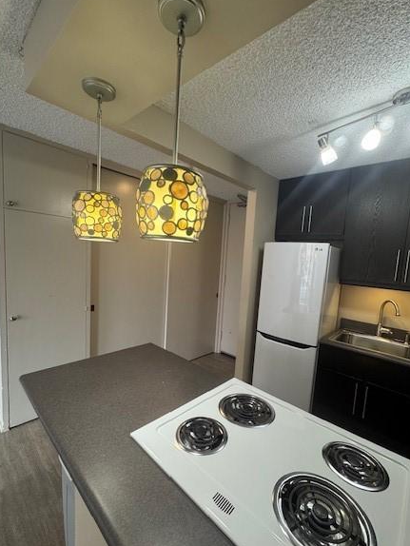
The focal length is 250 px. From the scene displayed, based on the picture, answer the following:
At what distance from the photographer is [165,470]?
711 mm

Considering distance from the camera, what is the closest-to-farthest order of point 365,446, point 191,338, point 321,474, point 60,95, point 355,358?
point 321,474 < point 365,446 < point 60,95 < point 355,358 < point 191,338

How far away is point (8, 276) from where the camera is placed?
1.86 m

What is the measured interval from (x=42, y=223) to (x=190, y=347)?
7.68 feet

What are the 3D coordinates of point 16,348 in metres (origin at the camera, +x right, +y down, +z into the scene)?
(-1.47, 0.60, 1.94)

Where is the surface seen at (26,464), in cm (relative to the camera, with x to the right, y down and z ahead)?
(-123, 133, 168)

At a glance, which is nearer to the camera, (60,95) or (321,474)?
(321,474)

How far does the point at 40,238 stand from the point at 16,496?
1.71m

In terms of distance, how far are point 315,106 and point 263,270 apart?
1375mm

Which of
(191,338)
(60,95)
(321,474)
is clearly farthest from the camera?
(191,338)

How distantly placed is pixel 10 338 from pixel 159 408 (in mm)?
1566

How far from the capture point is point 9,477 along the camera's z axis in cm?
157

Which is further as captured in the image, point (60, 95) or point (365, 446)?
point (60, 95)

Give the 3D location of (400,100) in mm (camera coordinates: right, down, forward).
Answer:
(917, -807, 1187)

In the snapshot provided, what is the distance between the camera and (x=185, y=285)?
3263 mm

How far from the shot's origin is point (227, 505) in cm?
61

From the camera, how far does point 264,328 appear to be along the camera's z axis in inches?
93.4

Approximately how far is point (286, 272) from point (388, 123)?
1.21m

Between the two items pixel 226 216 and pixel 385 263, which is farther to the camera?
pixel 226 216

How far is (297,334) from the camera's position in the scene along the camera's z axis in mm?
2140

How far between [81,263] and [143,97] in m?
1.56

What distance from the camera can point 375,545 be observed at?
0.53 m

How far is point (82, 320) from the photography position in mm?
2274
